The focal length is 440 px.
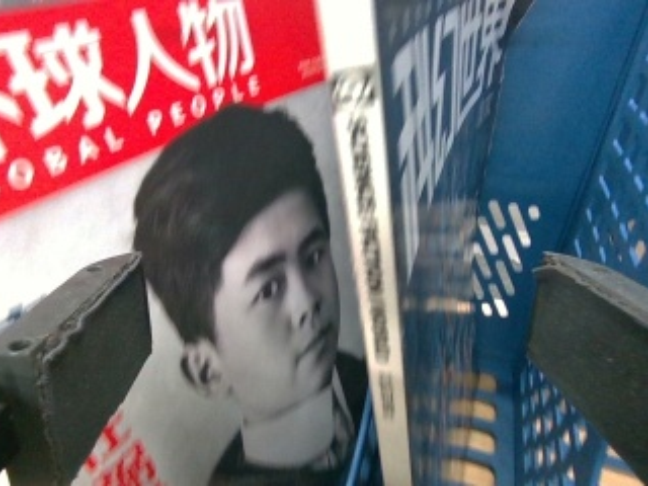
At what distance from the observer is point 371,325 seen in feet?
0.261

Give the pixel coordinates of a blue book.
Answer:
(434, 152)

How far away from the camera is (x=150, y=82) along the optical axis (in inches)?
5.70

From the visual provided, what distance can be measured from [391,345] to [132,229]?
0.329 ft

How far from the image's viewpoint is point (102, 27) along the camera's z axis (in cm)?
13.1

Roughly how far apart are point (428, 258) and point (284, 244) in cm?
10.2

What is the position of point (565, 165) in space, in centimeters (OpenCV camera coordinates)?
(12.8, -4.1, 23.9)

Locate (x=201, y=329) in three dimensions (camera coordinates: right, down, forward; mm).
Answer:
(-47, 33, 165)

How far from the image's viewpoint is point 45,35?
119 mm

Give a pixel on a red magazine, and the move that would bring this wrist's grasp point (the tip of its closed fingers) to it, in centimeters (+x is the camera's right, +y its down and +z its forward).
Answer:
[75, 122], offset (-7.7, -4.3, 1.4)

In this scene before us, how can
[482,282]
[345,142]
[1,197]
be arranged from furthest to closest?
1. [482,282]
2. [1,197]
3. [345,142]

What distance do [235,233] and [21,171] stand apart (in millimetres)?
80

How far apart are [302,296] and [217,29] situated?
0.121m

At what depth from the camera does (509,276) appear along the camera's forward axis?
0.934 feet

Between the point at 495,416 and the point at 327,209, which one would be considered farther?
the point at 495,416

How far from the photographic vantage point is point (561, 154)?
23.7cm

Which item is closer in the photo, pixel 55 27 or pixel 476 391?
pixel 55 27

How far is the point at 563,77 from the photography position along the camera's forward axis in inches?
8.56

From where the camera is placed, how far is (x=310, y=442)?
0.718ft
